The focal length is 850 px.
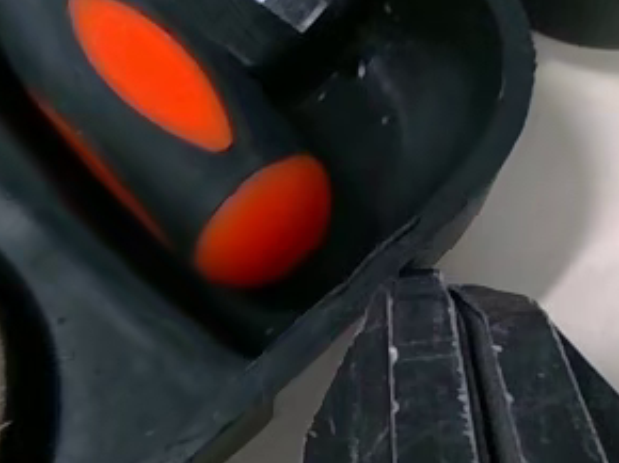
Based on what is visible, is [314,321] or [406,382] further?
[314,321]

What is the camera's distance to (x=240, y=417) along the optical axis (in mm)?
95

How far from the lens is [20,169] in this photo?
124 millimetres

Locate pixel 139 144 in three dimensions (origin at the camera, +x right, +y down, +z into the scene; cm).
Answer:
(-2.3, -1.2, 11.9)

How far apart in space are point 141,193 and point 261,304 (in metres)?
0.022

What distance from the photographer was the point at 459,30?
127 mm

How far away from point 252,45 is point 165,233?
1.37 inches

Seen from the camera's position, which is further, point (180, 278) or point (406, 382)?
point (180, 278)

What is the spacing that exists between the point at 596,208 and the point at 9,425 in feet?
0.294

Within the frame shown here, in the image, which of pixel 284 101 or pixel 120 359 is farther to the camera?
pixel 284 101

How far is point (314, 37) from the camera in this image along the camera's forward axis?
0.447 feet

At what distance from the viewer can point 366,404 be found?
8.1cm

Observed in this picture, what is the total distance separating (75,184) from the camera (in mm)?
126

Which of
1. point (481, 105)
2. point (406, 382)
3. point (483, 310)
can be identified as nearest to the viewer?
point (406, 382)

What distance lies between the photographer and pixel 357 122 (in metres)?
0.140

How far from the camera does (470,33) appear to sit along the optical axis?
12.5cm

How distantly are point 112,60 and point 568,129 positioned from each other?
7.2 cm

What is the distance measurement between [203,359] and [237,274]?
0.044 feet

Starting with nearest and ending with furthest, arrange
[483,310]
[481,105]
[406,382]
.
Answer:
[406,382] < [483,310] < [481,105]

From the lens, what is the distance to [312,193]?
119 mm

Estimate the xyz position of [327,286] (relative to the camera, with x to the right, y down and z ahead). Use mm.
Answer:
(3, 8, 125)

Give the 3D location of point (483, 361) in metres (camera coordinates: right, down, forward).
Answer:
(0.018, 0.013, 0.086)

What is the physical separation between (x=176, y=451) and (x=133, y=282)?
3.0 centimetres
